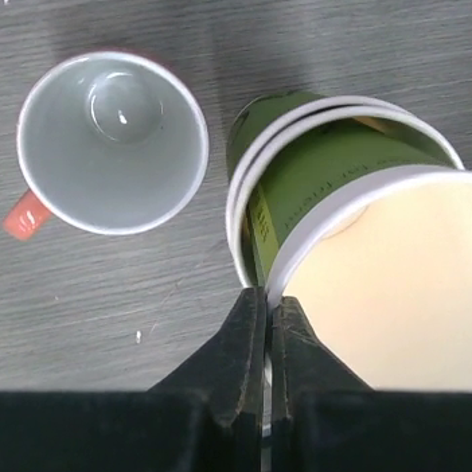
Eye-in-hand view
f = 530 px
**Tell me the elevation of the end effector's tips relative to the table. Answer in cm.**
approx. 16.0cm

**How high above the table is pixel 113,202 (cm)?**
approx. 7.4cm

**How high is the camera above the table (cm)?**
approx. 28.6cm

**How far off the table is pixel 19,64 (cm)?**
approx. 0.0cm

